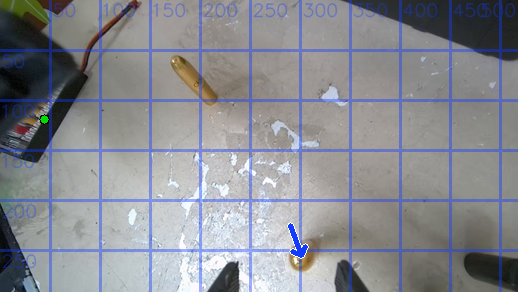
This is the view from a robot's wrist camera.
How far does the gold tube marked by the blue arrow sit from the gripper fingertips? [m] 0.052 m
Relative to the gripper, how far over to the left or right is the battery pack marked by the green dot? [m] left 0.357 m
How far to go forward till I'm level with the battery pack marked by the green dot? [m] 0.234 m
